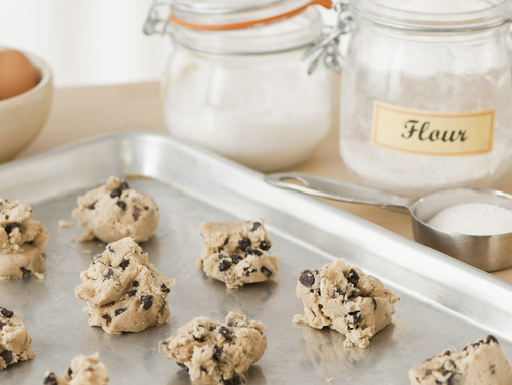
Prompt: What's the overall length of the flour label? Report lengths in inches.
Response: ~3 in

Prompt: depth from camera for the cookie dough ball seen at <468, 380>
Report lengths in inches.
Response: ~26 in

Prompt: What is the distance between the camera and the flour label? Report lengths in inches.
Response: ~32 in

